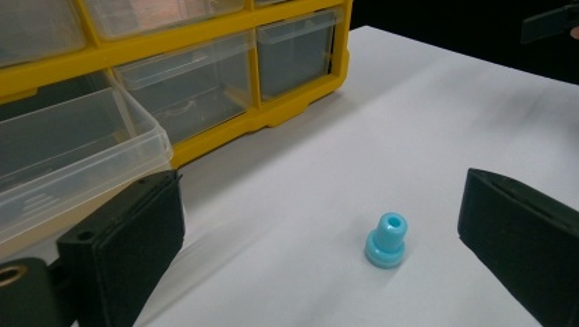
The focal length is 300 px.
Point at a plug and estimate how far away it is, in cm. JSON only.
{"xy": [387, 240], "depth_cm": 19.2}
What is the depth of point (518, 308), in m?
0.19
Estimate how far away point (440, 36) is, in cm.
64.5
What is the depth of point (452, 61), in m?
0.46
